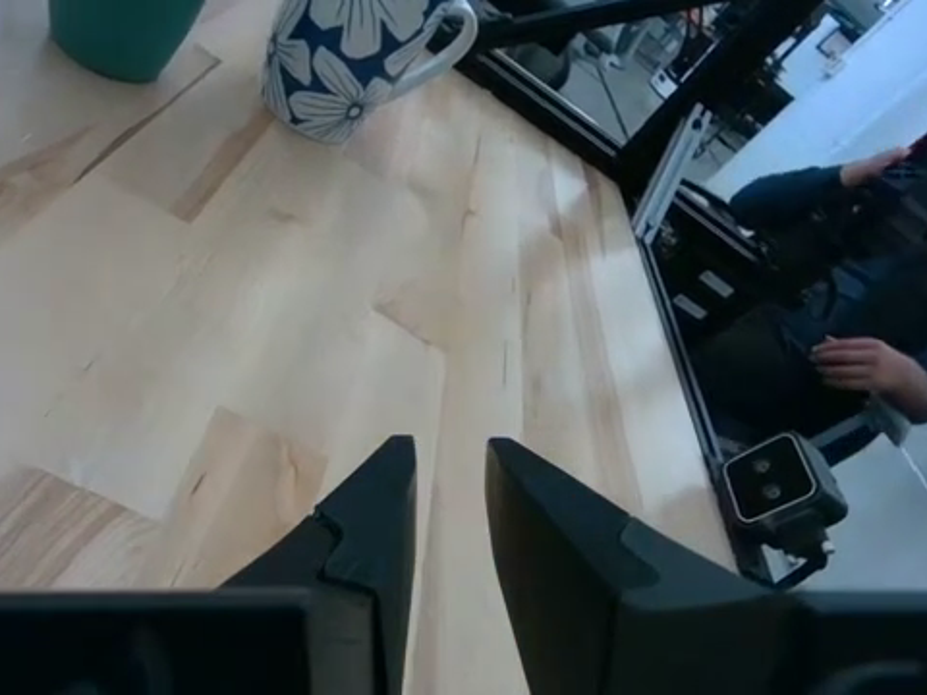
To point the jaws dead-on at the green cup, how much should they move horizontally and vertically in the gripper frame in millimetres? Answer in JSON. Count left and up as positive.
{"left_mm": 136, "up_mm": 96}

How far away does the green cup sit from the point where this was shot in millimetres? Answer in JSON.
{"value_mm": 283}

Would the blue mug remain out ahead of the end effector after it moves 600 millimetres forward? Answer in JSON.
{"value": false}

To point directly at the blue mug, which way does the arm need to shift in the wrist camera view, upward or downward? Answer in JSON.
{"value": "up"}

